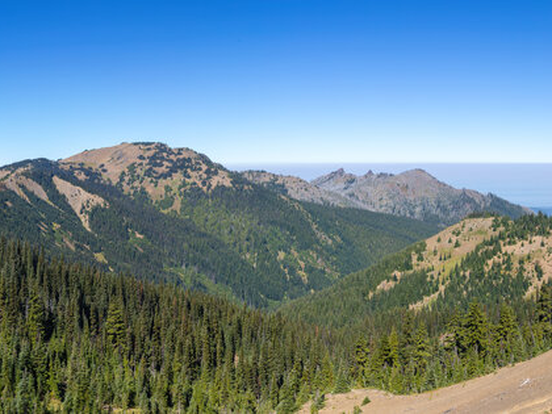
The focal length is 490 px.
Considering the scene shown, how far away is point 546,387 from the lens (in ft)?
151

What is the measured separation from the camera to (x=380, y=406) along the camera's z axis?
250 feet

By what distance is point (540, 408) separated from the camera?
122ft

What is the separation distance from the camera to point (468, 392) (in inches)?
2529

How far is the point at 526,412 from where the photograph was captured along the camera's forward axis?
38508 mm

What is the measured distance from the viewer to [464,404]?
185 feet

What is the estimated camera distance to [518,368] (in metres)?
65.0

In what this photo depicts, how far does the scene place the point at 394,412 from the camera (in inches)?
2722

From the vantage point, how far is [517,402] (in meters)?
45.1
